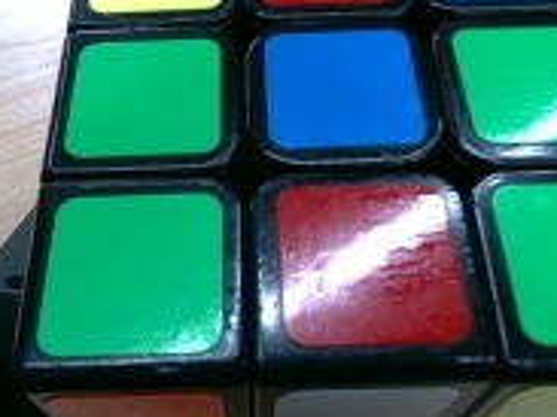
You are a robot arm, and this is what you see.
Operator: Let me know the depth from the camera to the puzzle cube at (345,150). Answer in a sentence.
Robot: The distance from the camera to the puzzle cube at (345,150) is 7.0 cm.
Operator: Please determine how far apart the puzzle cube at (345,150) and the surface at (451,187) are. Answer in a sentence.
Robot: A string stretched from the puzzle cube at (345,150) to the surface at (451,187) would measure 1.1 cm.
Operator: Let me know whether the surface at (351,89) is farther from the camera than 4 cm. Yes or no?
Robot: Yes.
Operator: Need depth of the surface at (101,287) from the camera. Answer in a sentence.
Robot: The surface at (101,287) sits 6.2 cm from the camera.
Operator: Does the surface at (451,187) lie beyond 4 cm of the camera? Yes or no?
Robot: Yes.
